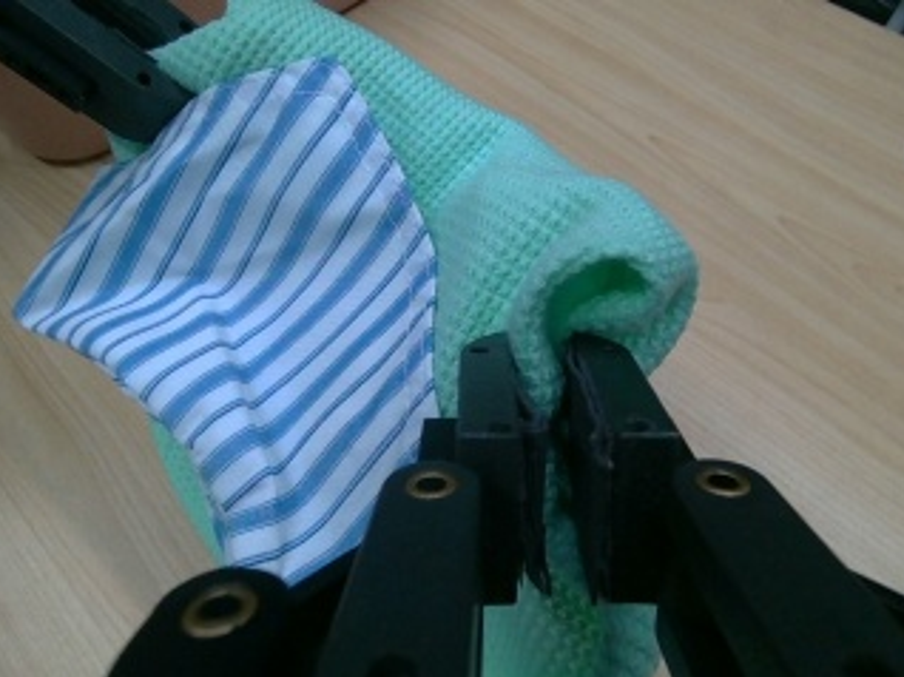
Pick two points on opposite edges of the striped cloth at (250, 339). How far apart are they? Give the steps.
True size ≈ 6.7 cm
Edge pixels: (159, 420), (411, 198)
Apparent size = √((411 − 159)² + (420 − 198)²) = 336 px
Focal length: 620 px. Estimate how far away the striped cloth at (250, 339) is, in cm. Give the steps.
Depth = focal length × true size / apparent size = 620 × 6.7 / 336 = 12.4 cm
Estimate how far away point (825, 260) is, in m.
0.28
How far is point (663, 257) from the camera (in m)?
0.09
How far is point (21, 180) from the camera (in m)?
0.29
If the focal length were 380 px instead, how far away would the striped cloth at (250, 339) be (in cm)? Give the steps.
Depth = focal length × true size / apparent size = 380 × 6.7 / 336 = 7.6 cm
